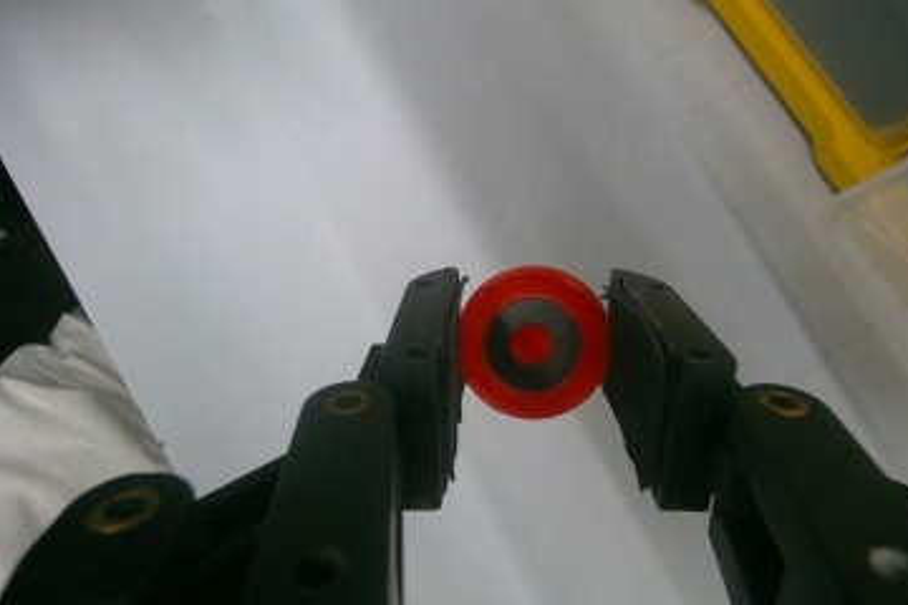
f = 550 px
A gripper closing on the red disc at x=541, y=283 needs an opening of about 24 mm.
